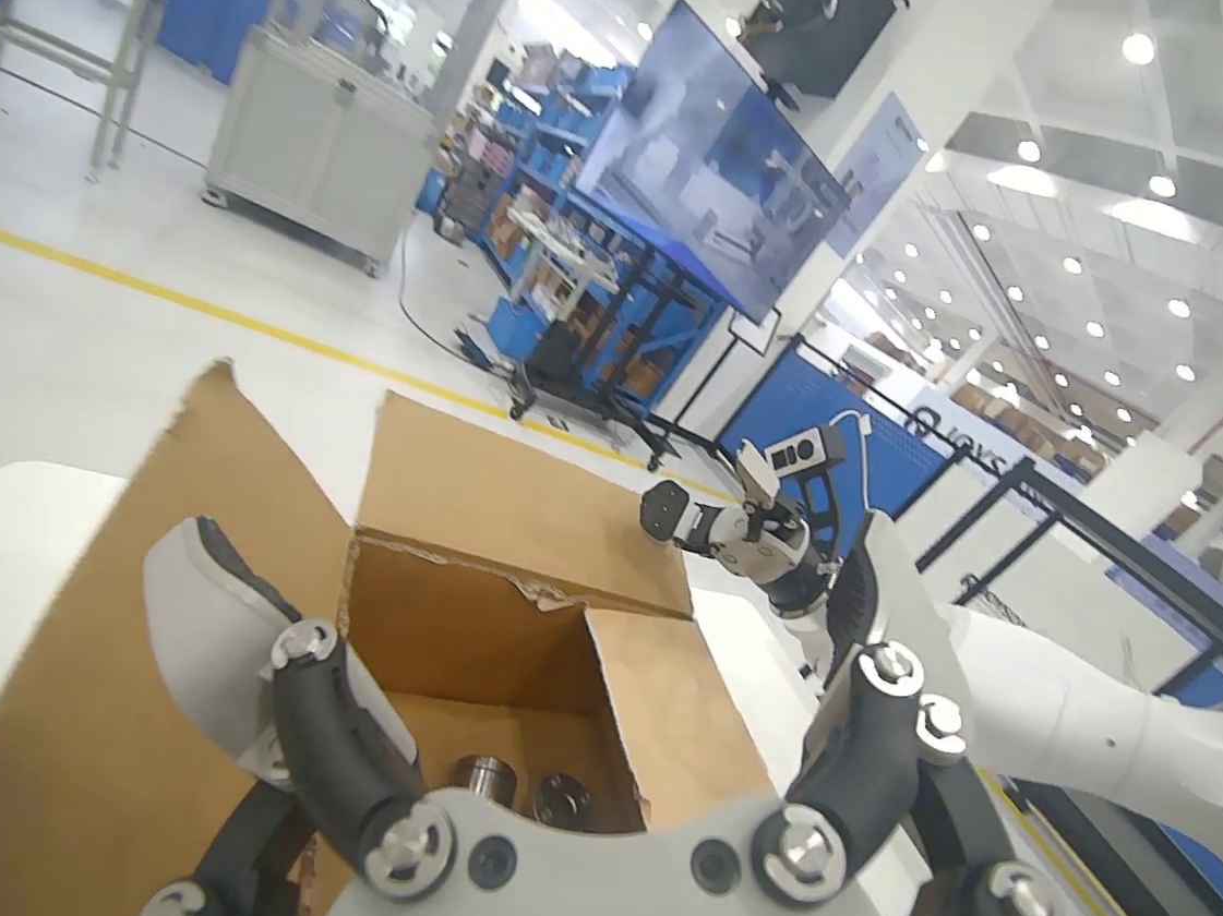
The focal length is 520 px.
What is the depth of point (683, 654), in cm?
43.1
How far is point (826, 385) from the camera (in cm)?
380.0
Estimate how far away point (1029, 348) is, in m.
5.55
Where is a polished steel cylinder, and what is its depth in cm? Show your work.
Position in the image: (484, 775)
Opposite edges: (457, 763), (515, 788)
Apparent size = √((515 - 457)² + (788 - 763)²) = 63 px
True size ≈ 4.5 cm
Distance from the camera = focal length × true size / apparent size = 520 × 4.5 / 63 = 37.1 cm
